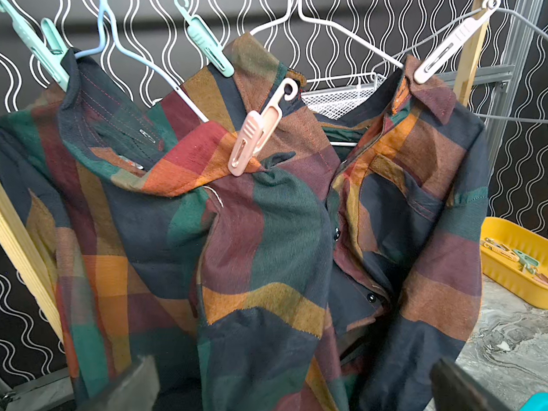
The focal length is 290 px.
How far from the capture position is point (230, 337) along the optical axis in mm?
235

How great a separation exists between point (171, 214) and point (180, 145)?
0.185 feet

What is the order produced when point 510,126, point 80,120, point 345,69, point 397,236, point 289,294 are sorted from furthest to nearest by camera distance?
point 510,126, point 345,69, point 397,236, point 80,120, point 289,294

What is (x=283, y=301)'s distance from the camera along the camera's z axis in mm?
214

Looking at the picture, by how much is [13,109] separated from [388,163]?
1.603 feet

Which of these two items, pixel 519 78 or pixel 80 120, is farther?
pixel 519 78

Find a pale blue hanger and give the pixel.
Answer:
(102, 30)

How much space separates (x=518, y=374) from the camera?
467 mm

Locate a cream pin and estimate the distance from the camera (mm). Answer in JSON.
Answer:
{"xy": [452, 42], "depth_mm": 229}

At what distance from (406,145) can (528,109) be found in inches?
26.41

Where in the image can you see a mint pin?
(37, 39)

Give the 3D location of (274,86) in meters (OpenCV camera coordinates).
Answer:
(0.002, -0.108, 0.289)

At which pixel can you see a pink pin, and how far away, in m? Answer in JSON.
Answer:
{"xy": [258, 133], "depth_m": 0.202}

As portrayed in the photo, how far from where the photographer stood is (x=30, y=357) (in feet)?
1.830

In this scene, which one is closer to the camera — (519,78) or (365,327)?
(365,327)

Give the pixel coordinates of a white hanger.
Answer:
(316,19)

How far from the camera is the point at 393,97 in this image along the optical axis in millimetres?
244

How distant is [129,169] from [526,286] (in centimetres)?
75.0

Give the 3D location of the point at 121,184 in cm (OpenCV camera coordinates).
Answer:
(-11.2, -1.4, 22.8)

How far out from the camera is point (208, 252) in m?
0.216

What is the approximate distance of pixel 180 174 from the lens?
22.4 centimetres

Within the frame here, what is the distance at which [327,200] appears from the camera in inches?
12.66
